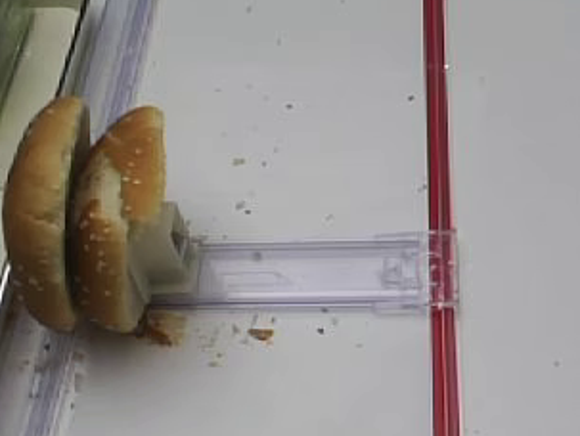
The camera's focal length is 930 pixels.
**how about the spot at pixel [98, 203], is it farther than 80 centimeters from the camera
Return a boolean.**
False

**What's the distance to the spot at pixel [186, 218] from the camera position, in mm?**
It's 437 millimeters away.

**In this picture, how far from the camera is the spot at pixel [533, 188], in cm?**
The depth is 42.4 centimeters.

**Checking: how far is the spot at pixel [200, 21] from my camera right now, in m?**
The spot at pixel [200, 21] sits about 0.525 meters away.

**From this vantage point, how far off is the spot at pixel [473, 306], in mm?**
That's 388 millimeters.

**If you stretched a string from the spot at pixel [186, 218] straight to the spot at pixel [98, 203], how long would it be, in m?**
It's about 0.097 meters.

